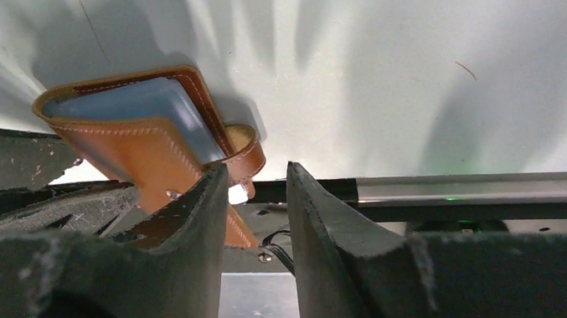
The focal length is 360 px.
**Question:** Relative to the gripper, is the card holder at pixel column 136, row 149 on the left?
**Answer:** Yes.

